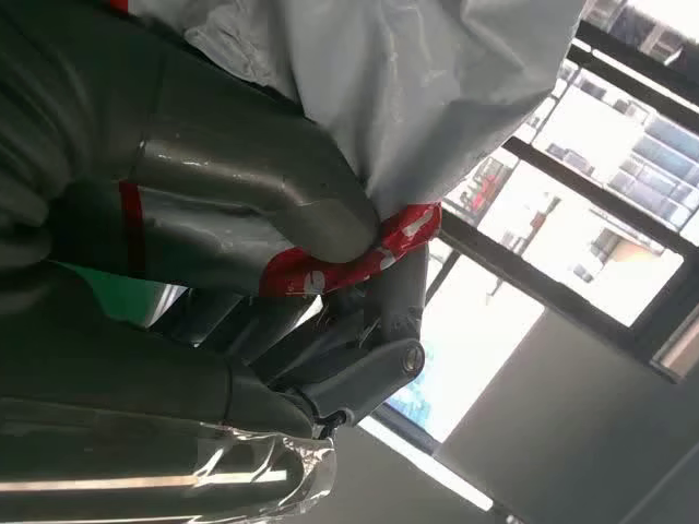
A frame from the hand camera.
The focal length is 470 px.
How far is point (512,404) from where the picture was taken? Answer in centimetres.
186 cm
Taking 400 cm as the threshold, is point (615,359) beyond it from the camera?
no
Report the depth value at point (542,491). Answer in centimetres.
184 cm
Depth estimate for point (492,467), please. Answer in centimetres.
188 cm
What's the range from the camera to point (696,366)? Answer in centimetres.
169 cm
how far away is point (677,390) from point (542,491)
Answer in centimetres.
66 cm
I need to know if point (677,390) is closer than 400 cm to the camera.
yes
